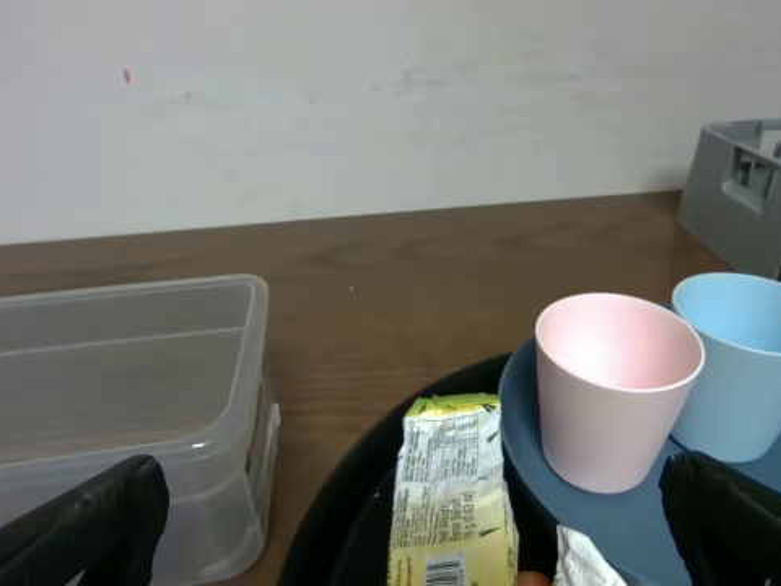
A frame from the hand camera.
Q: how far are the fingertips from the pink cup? 22.0 centimeters
